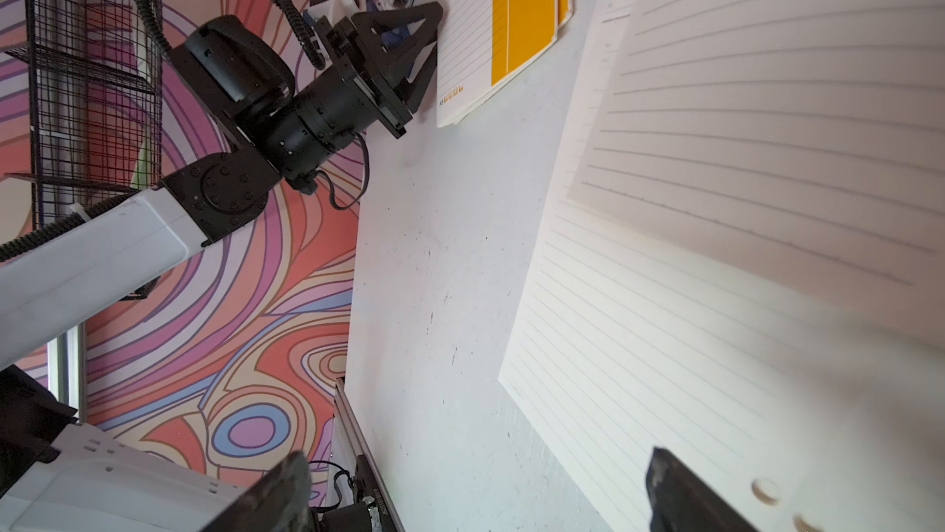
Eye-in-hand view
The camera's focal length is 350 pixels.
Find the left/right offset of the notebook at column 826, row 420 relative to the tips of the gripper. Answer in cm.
Roughly 10.9 centimetres to the right.
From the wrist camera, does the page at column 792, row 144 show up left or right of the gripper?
The page at column 792, row 144? right.
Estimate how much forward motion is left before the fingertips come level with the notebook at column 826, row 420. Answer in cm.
That'd be 1.8 centimetres.
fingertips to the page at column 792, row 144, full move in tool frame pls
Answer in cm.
Shift 10.6 centimetres to the right, 7.1 centimetres up and 6.3 centimetres forward.
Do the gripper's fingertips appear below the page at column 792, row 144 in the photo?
Yes.
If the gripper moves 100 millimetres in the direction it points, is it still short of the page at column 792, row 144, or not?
no
